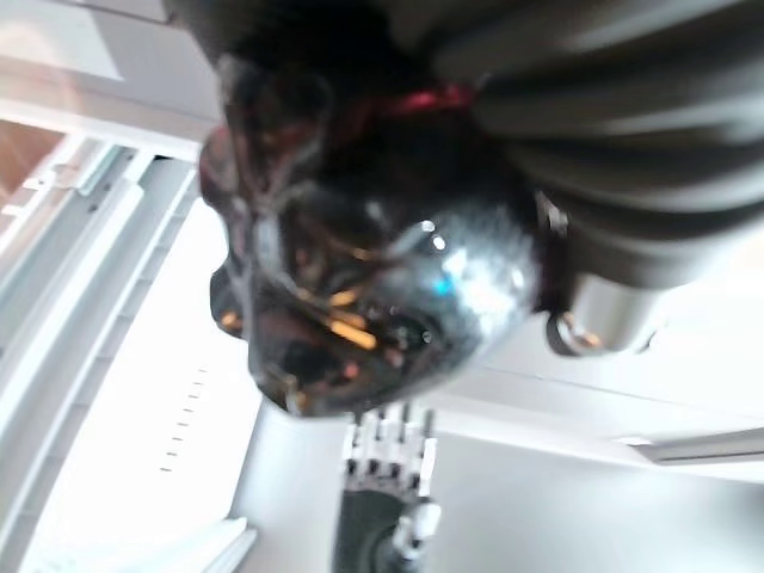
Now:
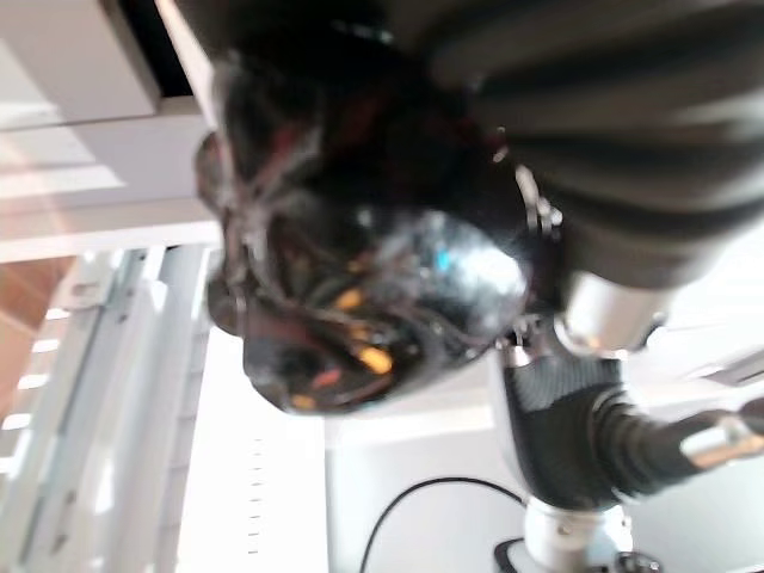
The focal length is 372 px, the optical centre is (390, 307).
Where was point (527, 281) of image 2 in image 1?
on the gripper
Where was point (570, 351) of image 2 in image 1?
on the gripper
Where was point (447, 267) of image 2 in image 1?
moved
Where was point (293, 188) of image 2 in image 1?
on the gripper
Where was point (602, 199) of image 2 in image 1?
on the gripper
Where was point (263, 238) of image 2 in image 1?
moved
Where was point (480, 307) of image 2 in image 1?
moved
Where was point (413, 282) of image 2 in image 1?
moved
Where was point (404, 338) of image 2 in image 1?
moved
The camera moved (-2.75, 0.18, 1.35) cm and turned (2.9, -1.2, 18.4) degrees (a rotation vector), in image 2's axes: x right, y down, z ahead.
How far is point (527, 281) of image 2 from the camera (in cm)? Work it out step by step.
In image 1: it moves with the camera, so can't triangulate
Depth by eye ≈ 8.7 cm
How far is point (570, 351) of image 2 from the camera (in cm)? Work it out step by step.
In image 1: it moves with the camera, so can't triangulate
Depth by eye ≈ 11.4 cm
